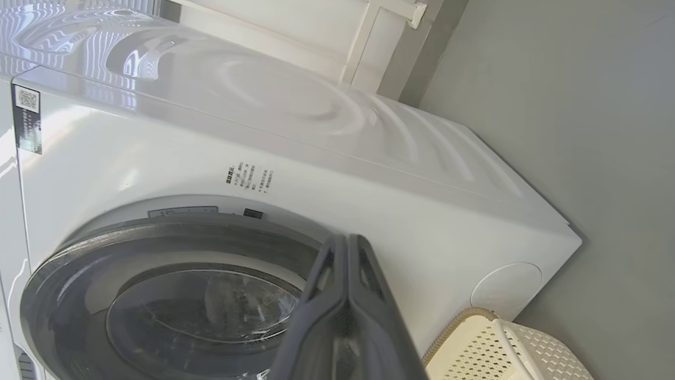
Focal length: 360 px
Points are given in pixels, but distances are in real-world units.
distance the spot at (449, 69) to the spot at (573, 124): 53 centimeters
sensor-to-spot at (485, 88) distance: 85 centimeters
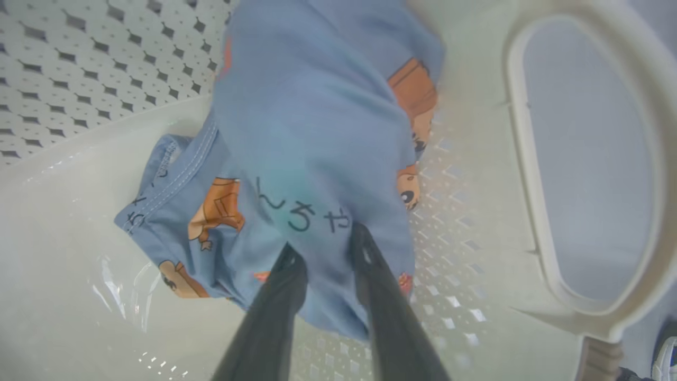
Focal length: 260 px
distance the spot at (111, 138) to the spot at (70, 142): 2 centimeters
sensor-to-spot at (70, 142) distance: 15 centimeters
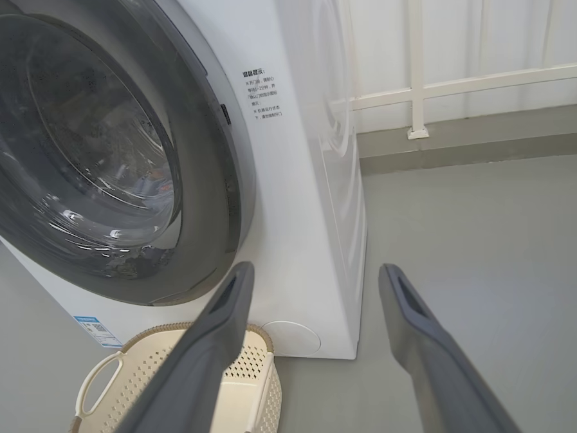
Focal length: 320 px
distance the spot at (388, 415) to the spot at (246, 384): 26 centimeters
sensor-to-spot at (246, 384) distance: 58 centimeters
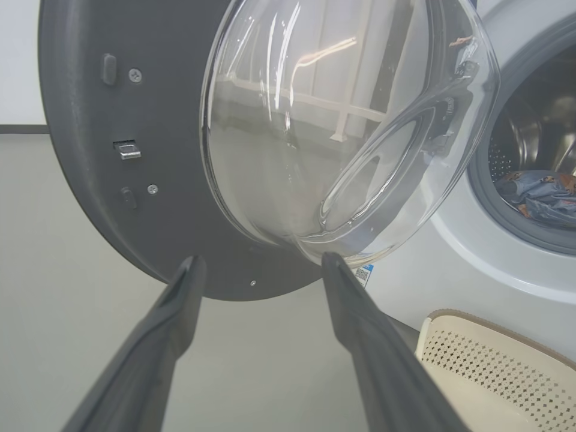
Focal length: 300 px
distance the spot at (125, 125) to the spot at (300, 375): 54 centimeters
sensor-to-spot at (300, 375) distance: 55 centimeters
